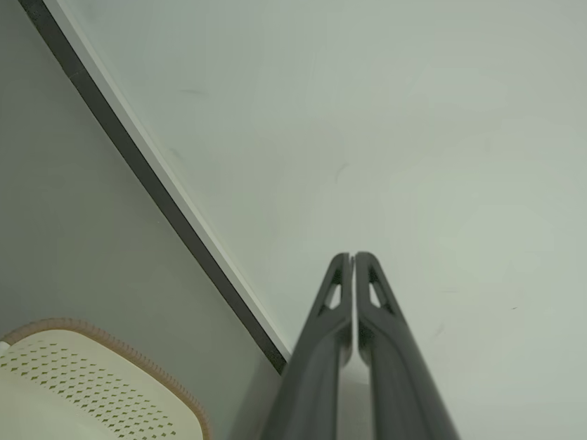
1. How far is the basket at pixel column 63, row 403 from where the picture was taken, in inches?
17.9 in.
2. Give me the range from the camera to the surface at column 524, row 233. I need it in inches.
I'd estimate 22.6 in.
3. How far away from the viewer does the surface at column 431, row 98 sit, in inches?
The surface at column 431, row 98 sits about 20.2 in away.
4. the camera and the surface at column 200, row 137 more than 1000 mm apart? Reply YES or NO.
NO
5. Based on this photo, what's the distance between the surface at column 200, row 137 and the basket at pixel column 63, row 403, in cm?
Close to 43.9 cm.
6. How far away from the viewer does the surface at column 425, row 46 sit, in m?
It's about 0.484 m away.
